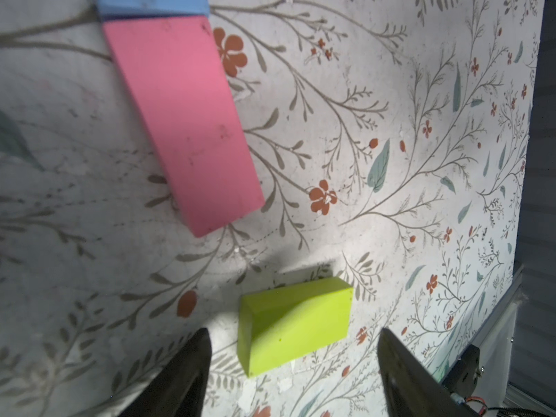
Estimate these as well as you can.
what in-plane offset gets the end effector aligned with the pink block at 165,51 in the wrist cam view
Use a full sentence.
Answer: Aiming the tool tip at the pink block at 165,51 without moving forward requires 37 millimeters to the left and 95 millimeters up.
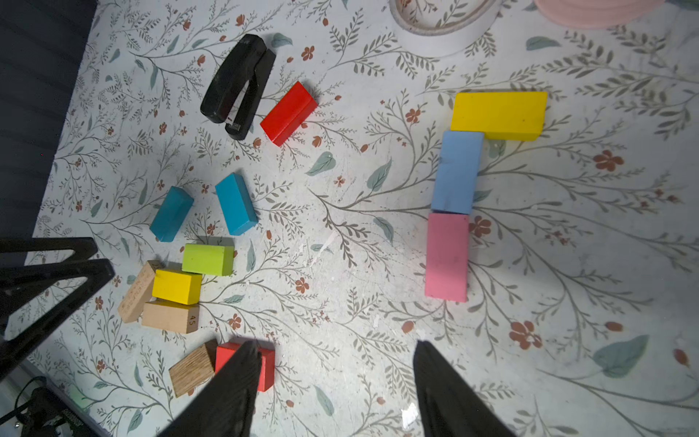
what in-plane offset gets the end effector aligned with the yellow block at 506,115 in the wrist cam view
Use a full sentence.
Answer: Aiming the tool tip at the yellow block at 506,115 without moving forward requires 124 millimeters to the right and 68 millimeters up.
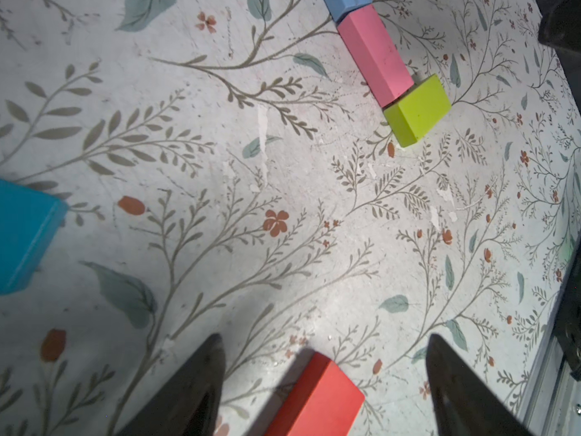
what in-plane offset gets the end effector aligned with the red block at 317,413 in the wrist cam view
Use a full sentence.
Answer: Aiming the tool tip at the red block at 317,413 without moving forward requires 3 millimeters to the left and 52 millimeters down.
